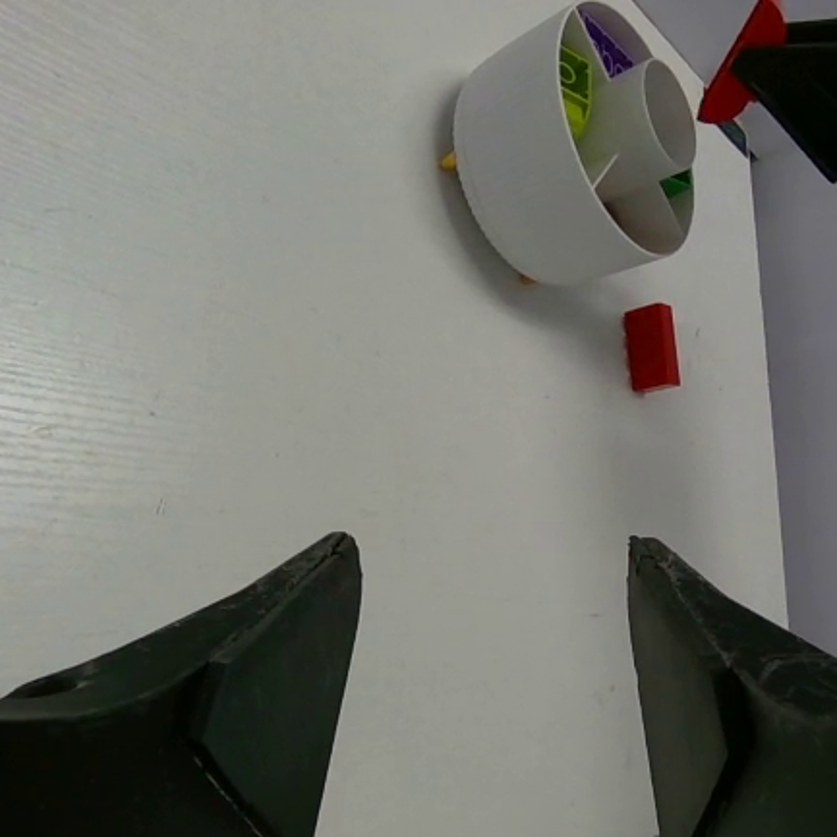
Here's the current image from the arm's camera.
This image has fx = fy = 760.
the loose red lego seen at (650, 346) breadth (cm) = 4
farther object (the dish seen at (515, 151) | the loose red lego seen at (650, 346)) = loose red lego
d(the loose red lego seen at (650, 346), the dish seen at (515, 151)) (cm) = 22
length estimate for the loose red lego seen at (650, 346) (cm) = 6
